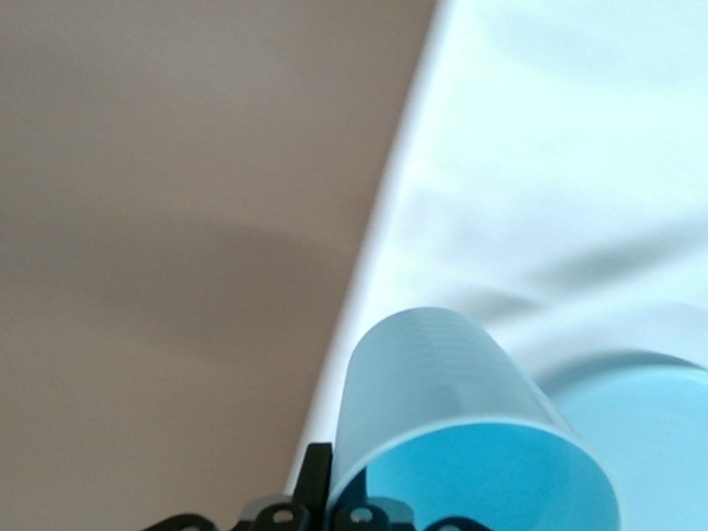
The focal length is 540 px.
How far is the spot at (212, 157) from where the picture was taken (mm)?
292 mm
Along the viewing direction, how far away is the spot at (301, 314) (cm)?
30.9 cm
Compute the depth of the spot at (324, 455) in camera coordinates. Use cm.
15.2 cm
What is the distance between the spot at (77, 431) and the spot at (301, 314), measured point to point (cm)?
16.1 cm
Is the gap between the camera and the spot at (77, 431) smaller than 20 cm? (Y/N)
N
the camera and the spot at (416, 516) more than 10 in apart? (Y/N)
N
